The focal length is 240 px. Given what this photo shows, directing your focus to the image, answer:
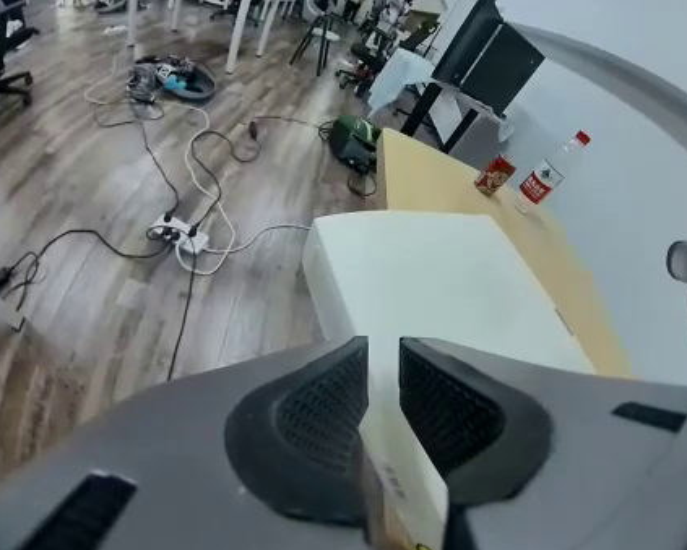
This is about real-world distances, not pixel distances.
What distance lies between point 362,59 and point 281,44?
1.264m

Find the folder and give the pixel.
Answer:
(424,283)

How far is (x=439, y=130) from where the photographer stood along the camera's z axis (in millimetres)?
2336

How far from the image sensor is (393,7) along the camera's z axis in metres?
2.064

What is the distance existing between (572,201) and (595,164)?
0.236 m

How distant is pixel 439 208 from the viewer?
34.9cm

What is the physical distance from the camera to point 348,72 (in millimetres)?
2269

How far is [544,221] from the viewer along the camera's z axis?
50.0 cm

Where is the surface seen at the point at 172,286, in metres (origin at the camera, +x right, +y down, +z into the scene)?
(-0.616, 0.064, 0.841)

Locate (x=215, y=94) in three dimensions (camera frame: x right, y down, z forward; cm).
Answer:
(-96.3, -119.4, 136.5)

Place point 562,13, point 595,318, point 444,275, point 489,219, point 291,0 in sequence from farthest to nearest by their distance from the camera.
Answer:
1. point 291,0
2. point 562,13
3. point 595,318
4. point 489,219
5. point 444,275

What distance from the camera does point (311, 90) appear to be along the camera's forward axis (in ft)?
6.147

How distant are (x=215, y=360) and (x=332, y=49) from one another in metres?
4.225

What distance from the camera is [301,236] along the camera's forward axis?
1115 millimetres

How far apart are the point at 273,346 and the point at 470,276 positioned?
0.806 metres

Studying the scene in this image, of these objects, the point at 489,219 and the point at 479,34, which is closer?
the point at 489,219

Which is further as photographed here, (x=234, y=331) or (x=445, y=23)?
(x=445, y=23)

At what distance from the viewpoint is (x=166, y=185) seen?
3.197ft
